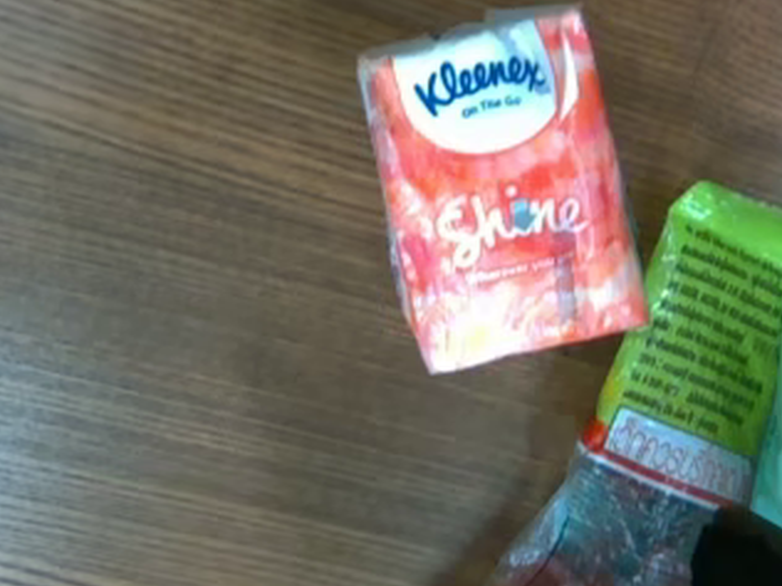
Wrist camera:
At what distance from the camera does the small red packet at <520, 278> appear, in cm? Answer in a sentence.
The estimated depth of the small red packet at <520, 278> from the camera is 18.1 centimeters.
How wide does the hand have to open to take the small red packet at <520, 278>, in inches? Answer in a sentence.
From the image, the width of the small red packet at <520, 278> is estimated at 2.0 inches.
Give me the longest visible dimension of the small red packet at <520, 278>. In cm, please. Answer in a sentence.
The longest side of the small red packet at <520, 278> is approximately 7.4 centimeters.
